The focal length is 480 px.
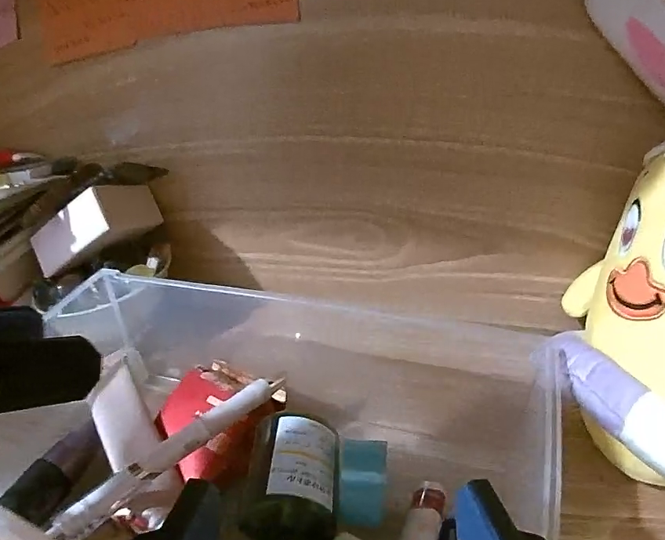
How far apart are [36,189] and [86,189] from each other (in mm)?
51

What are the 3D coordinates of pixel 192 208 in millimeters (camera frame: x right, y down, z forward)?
(-103, -48, 351)

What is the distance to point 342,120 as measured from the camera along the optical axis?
29.9cm

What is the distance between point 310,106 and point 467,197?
0.374 ft

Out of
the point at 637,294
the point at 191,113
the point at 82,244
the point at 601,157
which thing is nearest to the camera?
the point at 637,294

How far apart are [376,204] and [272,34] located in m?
0.132

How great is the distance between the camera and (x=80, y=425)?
0.234 meters

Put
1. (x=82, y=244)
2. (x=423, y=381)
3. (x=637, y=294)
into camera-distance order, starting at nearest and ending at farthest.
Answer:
(x=637, y=294), (x=423, y=381), (x=82, y=244)

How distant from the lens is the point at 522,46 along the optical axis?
249 mm

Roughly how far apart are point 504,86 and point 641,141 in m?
0.091

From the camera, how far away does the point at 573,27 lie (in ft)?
0.768

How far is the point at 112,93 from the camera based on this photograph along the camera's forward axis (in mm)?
322

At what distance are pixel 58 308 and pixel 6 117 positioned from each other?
0.776 feet

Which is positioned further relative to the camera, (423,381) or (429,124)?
(429,124)

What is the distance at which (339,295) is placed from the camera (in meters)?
0.355

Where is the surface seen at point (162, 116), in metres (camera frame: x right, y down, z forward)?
(-0.119, -0.115, 0.323)

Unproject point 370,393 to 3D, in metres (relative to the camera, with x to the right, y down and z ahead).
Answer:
(0.020, 0.064, 0.247)

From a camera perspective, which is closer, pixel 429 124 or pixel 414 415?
pixel 414 415

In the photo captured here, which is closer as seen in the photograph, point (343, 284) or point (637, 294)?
point (637, 294)

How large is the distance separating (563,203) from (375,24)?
0.159 meters

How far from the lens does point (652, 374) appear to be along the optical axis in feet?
0.543

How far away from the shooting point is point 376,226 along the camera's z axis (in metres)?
0.326

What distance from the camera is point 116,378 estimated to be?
0.243 metres
